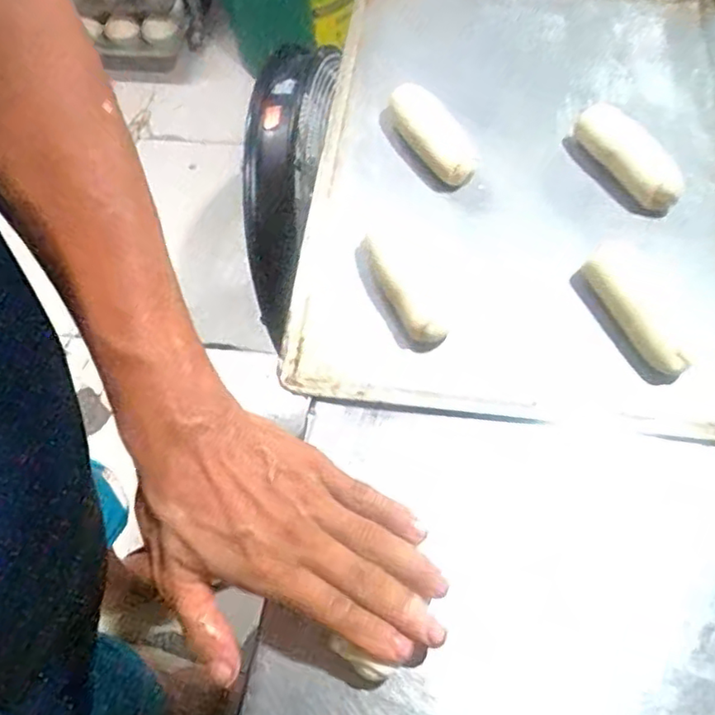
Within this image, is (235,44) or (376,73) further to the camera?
(235,44)

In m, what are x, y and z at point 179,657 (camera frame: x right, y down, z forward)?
(-0.305, 0.514, 1.049)

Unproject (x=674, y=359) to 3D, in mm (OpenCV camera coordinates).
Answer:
(201, 1, 389)

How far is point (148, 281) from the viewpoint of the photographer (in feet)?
1.000

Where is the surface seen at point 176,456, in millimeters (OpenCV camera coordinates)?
(-92, 50, 311)

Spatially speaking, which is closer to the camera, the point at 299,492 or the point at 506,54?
the point at 299,492

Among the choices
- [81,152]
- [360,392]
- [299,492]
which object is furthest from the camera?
[360,392]

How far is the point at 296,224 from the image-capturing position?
0.826m

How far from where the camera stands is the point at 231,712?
1012mm

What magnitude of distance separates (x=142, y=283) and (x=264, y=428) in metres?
0.100

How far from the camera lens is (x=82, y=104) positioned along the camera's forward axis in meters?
0.281

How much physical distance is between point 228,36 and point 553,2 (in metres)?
1.231

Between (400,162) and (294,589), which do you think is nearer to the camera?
(294,589)

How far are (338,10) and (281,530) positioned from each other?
1403mm

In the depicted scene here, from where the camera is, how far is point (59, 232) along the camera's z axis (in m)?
0.287

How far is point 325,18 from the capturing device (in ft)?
4.727

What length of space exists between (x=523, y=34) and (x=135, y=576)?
3.308 feet

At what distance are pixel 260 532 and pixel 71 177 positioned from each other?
0.191 m

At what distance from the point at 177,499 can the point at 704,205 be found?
16.53 inches

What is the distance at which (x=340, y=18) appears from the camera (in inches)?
55.85

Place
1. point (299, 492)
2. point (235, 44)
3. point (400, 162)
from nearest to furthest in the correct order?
point (299, 492)
point (400, 162)
point (235, 44)

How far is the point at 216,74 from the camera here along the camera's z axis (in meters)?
1.649

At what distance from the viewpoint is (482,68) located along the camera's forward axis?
2.131 feet
